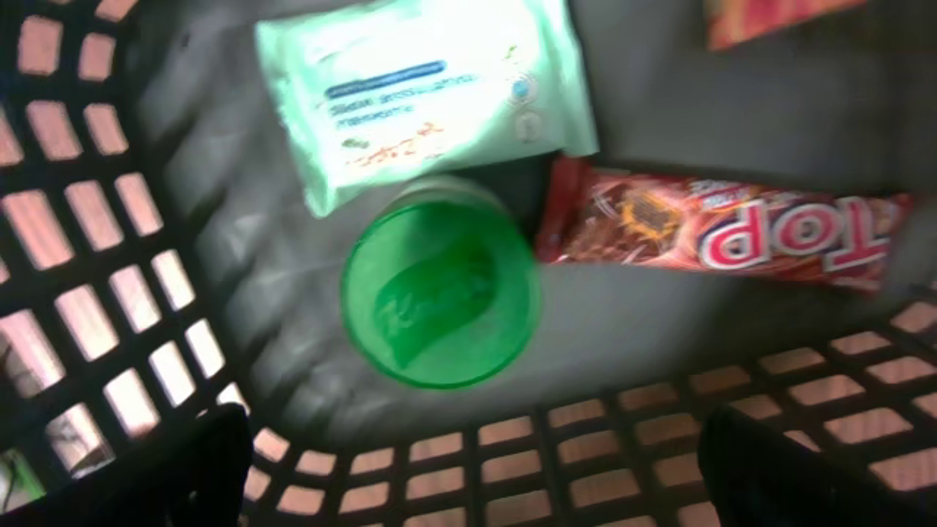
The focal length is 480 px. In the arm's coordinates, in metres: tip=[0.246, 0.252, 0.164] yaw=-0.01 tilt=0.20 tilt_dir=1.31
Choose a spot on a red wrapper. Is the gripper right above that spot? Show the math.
Red wrapper: at (681, 224)
Going straight down, the gripper lands at: (459, 316)
Error right in the picture ≈ 0.105 m
Error up in the picture ≈ 0.019 m
Picture right, in the arm's axes = (cos(yaw), sin(yaw)) = (cos(-0.01), sin(-0.01)) = (1.000, -0.010)
Picture up, in the arm's axes = (-sin(yaw), cos(yaw)) = (0.010, 1.000)
Move = error right * picture right + error up * picture up = 0.105 * (1.000, -0.010) + 0.019 * (0.010, 1.000) = (0.105, 0.018) m
Target = tip + move = (0.246, 0.252) + (0.105, 0.018) = (0.351, 0.270) m
Distance to move = sqrt(0.105^2 + 0.018^2) = 0.107 m
Lined up (within 0.02 m)? 0.107 >= 0.02, so no
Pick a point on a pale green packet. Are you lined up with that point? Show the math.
Pale green packet: at (425, 87)
Going straight down, the gripper lands at: (459, 316)
Error right in the picture ≈ -0.013 m
Error up in the picture ≈ 0.077 m
Picture right, in the arm's axes = (cos(yaw), sin(yaw)) = (cos(-0.01), sin(-0.01)) = (1.000, -0.010)
Picture up, in the arm's axes = (-sin(yaw), cos(yaw)) = (0.010, 1.000)
Move = error right * picture right + error up * picture up = -0.013 * (1.000, -0.010) + 0.077 * (0.010, 1.000) = (-0.012, 0.077) m
Target = tip + move = (0.246, 0.252) + (-0.012, 0.077) = (0.234, 0.329) m
Distance to move = sqrt((-0.012)^2 + 0.077^2) = 0.078 m
Lined up (within 0.02 m)? 0.078 >= 0.02, so no
